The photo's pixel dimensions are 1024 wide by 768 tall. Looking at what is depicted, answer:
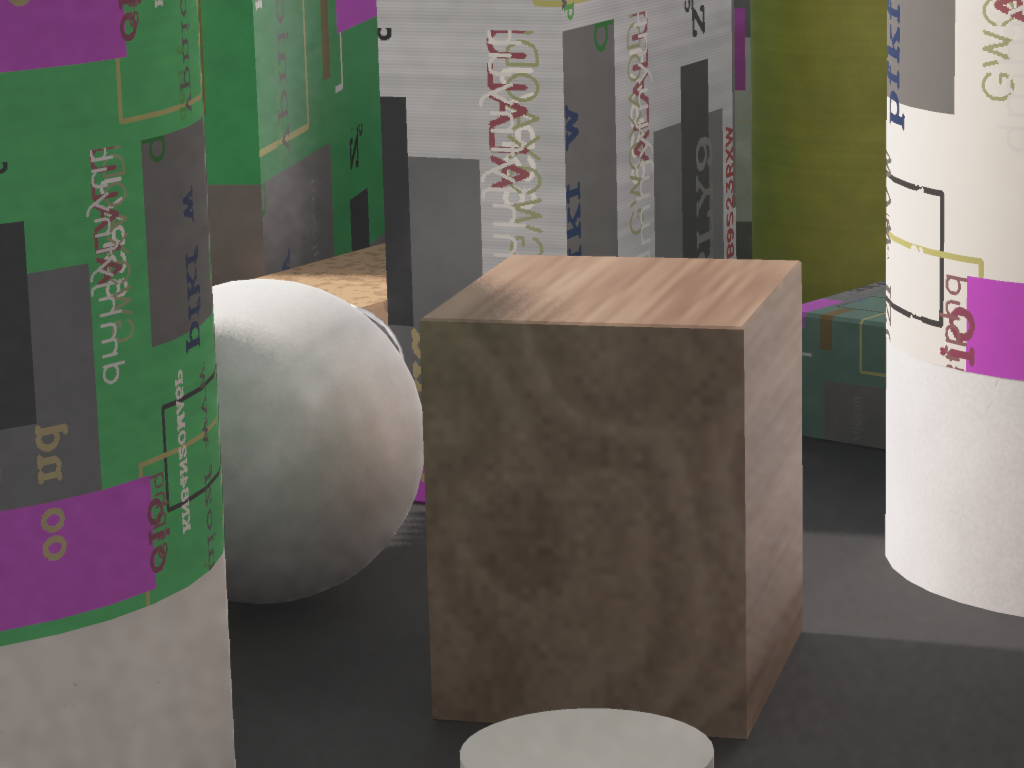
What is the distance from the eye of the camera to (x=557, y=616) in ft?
1.356

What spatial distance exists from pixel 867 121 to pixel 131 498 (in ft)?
1.131

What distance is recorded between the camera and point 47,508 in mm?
333

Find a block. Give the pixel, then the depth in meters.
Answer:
[614,488], 0.407 meters

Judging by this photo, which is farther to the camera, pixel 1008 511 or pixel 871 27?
pixel 871 27

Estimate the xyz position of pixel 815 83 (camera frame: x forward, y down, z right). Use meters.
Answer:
(0.657, -0.070, 0.071)

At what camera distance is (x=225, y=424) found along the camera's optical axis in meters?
0.453

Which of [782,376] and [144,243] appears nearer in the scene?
[144,243]

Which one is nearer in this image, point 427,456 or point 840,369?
point 427,456

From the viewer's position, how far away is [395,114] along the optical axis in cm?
52.7

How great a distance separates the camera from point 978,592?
18.50 inches

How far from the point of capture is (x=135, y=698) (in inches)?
13.68

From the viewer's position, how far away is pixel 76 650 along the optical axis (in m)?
0.339

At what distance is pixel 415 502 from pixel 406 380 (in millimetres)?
74

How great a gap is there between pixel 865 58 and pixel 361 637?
245 millimetres

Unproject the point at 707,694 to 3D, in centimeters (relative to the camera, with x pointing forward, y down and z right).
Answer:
(41.0, 4.5, 2.9)

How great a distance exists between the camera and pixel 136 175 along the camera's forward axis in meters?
0.338

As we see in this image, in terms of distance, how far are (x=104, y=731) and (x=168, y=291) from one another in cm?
5.4
